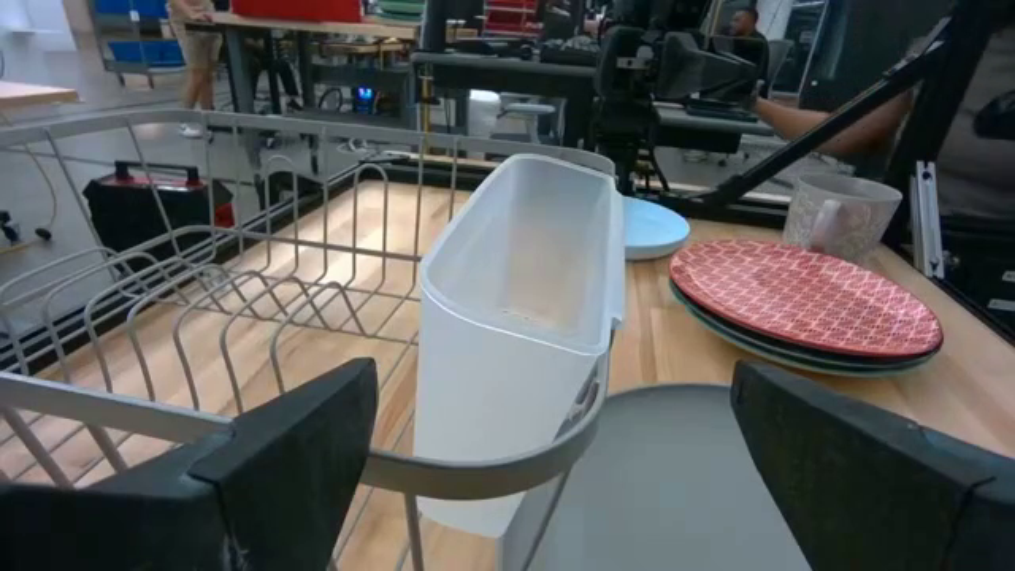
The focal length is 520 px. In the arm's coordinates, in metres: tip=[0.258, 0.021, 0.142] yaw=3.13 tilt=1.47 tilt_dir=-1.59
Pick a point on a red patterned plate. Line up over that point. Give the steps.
Red patterned plate: pixel (784, 291)
Spot straight below the gripper: (552, 426)
Offset right in the image ≈ 0.244 m
Offset up in the image ≈ 0.327 m
Image right, in the arm's axes = (cos(yaw), sin(yaw)) = (cos(3.13), sin(3.13)) = (-1.000, 0.012)
Image up, in the arm's axes = (-sin(yaw), cos(yaw)) = (-0.012, -1.000)
Move = offset right * image right + offset up * image up = 0.244 * (-1.000, 0.012) + 0.327 * (-0.012, -1.000) = (-0.248, -0.324) m
Goal = tip + move = (0.258, 0.021) + (-0.248, -0.324) = (0.010, -0.303) m
Distance to move = sqrt((-0.248)^2 + (-0.324)^2) = 0.408 m
Lined up before moving (within 0.02 m)? 0.408 >= 0.02, so no
